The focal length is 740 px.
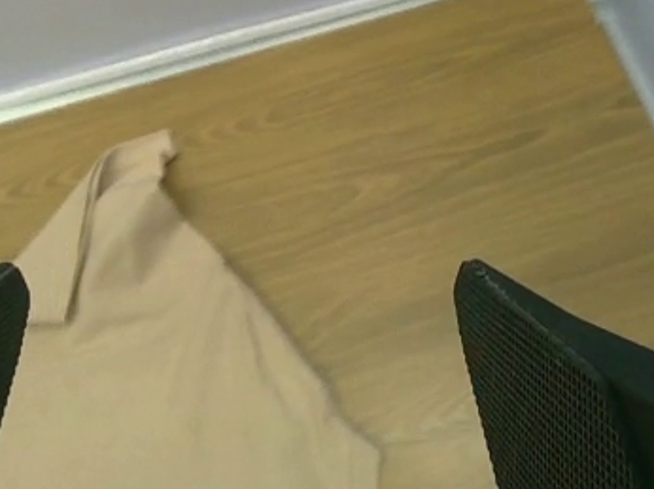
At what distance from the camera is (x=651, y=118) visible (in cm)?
53.0

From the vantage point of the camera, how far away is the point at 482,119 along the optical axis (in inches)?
21.09

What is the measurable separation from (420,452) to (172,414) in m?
0.158

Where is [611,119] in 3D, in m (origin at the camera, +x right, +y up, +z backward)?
(0.199, 0.088, -0.530)

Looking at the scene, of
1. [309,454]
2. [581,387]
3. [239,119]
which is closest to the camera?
[581,387]

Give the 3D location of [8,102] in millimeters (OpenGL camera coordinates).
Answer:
(-253, 112, -565)

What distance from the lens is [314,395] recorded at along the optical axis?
48.2cm

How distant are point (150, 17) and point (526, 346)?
19.26 inches

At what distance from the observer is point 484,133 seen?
1.746 ft

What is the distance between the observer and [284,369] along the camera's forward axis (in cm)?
48.8

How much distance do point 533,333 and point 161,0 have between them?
1.565 ft

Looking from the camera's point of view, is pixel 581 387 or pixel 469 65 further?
pixel 469 65

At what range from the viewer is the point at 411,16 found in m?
0.568

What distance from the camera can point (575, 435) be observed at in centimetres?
9.8

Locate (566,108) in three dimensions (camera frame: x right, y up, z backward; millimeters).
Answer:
(169, 97, -535)

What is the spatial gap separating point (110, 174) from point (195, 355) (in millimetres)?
153

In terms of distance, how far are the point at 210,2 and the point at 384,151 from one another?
0.172 meters

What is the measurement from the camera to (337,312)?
498mm

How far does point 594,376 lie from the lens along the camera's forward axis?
0.093m

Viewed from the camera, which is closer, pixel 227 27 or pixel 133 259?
pixel 133 259

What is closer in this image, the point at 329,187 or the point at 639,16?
the point at 329,187

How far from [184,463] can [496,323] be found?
38.5cm

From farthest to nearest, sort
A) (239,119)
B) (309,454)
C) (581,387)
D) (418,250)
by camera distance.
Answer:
(239,119) > (418,250) > (309,454) > (581,387)
